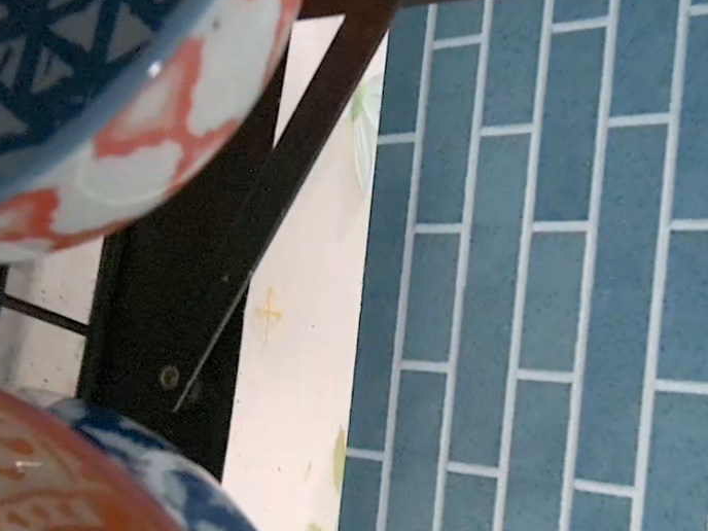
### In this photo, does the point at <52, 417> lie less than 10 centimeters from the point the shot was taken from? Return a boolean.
True

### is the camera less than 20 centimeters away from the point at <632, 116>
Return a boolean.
False

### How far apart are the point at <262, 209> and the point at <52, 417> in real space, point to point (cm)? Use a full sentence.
Between the point at <262, 209> and the point at <52, 417>, the distance is 9.7 centimeters.

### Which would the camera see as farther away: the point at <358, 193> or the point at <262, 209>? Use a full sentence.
Measured from the camera, the farther of the point at <358, 193> and the point at <262, 209> is the point at <358, 193>.

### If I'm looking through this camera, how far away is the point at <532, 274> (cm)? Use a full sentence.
From the lens, the point at <532, 274> is about 47.2 centimeters away.

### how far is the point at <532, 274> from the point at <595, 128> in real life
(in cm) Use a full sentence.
The actual distance between the point at <595, 128> and the point at <532, 274> is close to 9.5 centimeters.

